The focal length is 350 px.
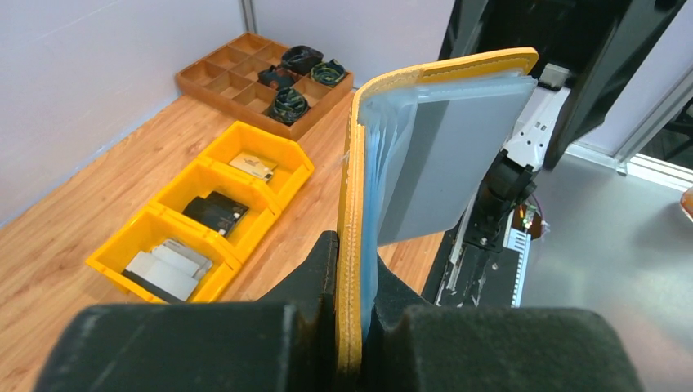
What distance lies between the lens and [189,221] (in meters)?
0.551

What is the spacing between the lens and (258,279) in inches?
23.06

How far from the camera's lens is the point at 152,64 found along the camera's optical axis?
0.776m

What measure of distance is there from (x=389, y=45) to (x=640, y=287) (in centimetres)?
73.6

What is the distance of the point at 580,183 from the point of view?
775 mm

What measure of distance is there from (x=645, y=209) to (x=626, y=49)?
2.575ft

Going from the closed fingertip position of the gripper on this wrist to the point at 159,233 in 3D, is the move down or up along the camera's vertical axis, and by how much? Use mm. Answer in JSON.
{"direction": "down", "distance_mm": 38}

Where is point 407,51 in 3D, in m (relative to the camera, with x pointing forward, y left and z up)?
(0.873, -0.136, 0.367)

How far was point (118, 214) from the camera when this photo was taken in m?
0.644

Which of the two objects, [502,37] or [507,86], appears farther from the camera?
[502,37]

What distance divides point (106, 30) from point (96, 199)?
32.1cm

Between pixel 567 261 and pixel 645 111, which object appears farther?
pixel 645 111

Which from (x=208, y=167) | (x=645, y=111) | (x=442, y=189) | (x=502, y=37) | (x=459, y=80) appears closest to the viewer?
(x=459, y=80)

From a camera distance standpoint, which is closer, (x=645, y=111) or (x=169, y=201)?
(x=169, y=201)

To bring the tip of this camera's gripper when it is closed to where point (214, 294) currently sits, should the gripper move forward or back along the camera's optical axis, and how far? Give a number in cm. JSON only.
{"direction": "forward", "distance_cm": 38.1}

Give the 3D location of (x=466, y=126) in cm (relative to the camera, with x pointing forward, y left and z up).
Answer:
(12.5, -4.0, 2.6)

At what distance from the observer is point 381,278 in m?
0.098

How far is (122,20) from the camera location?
0.678m

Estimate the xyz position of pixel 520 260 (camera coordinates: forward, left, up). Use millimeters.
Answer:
(639, -306, -110)

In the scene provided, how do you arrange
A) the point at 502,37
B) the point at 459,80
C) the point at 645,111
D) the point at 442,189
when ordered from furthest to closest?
the point at 645,111 > the point at 502,37 > the point at 442,189 > the point at 459,80

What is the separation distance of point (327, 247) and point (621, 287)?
710 millimetres

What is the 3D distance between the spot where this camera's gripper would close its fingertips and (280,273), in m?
0.473

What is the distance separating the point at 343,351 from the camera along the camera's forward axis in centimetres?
7.2

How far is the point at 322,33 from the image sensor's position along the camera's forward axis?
0.937 metres

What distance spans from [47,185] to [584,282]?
1.007 metres

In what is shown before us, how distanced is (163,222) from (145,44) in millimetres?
429

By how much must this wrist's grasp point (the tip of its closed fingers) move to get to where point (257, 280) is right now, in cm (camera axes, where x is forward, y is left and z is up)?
(43.5, 15.8, -11.5)
